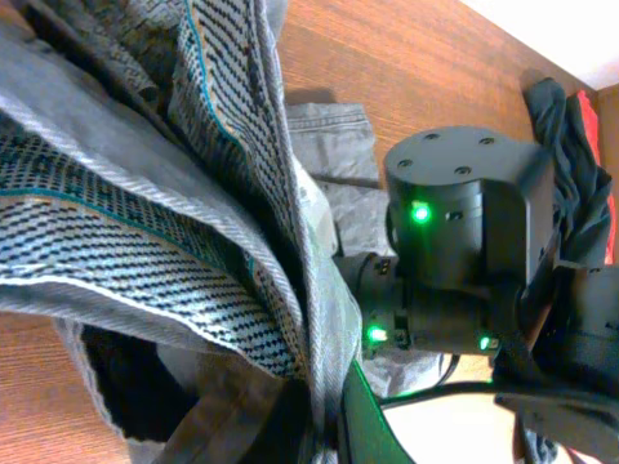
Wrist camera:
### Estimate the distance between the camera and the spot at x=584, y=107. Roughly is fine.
82 cm

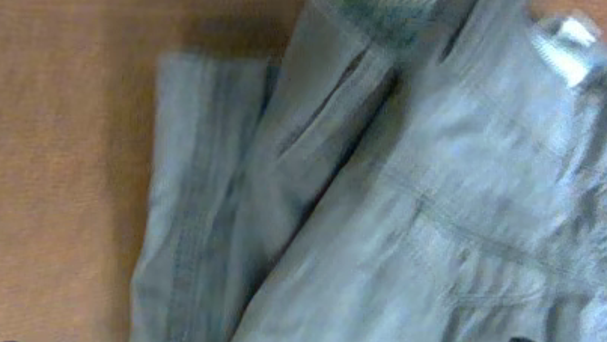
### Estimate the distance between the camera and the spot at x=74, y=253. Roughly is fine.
19 cm

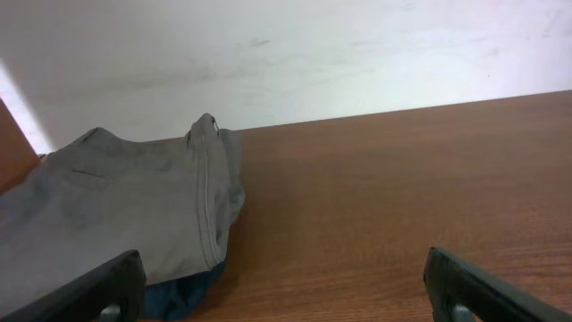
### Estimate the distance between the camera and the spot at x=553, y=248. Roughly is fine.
28 cm

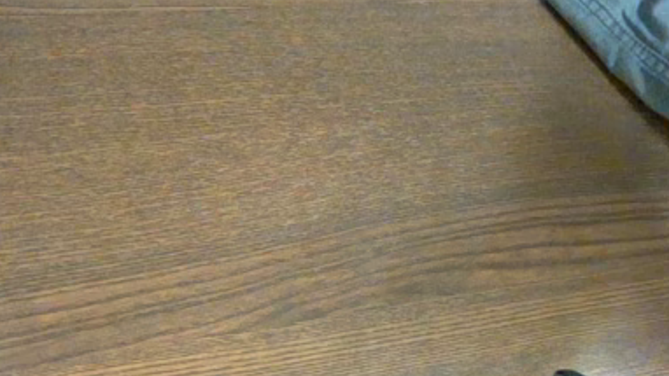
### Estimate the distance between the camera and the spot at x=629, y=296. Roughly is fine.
34 cm

